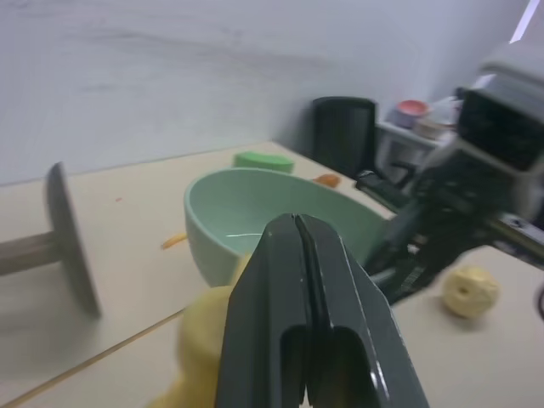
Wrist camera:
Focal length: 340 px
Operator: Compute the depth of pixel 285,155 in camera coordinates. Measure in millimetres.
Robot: That's 884 mm.
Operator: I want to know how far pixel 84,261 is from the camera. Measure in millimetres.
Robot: It's roughly 279 mm from the lens.
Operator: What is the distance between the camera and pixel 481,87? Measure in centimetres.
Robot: Close to 14.9 cm.
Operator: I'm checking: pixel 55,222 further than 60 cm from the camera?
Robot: no
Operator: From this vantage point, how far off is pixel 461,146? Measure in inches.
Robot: Roughly 6.8 in.
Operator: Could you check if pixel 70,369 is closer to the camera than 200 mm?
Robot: no
